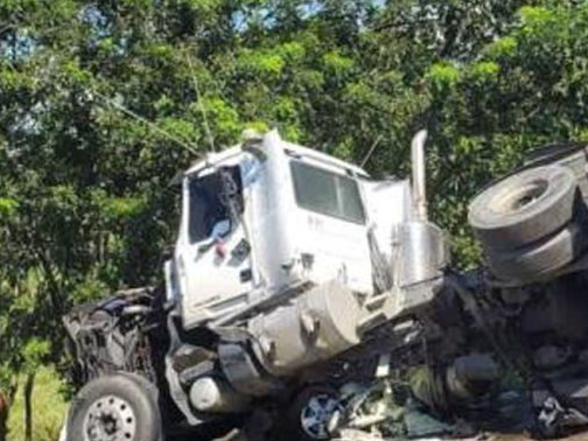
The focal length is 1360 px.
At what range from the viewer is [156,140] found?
1388cm

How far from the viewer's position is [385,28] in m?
14.9

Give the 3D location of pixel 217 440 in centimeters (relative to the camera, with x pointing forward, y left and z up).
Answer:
(1135, 59, -178)

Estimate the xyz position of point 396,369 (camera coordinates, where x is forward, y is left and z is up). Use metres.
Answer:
(10.70, -0.80, -1.16)

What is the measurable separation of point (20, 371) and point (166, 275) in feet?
13.2

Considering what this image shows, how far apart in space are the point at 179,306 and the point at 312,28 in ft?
14.9

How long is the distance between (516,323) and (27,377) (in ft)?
22.7

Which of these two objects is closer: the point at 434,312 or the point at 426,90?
the point at 434,312

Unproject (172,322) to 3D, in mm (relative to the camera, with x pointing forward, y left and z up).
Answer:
(11139, 942, -804)

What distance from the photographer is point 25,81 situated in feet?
44.9

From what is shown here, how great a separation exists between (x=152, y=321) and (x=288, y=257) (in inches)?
64.2

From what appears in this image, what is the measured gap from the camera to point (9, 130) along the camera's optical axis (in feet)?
46.6

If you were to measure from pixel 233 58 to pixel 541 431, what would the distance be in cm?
586

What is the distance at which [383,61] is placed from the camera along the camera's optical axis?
48.5 ft

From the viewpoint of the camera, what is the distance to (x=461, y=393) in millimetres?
10315

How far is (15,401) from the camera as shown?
16944 mm

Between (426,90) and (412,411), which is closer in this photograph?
(412,411)

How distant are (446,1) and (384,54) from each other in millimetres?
914

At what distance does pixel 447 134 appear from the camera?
46.6 feet

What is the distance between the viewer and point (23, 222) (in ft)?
47.8
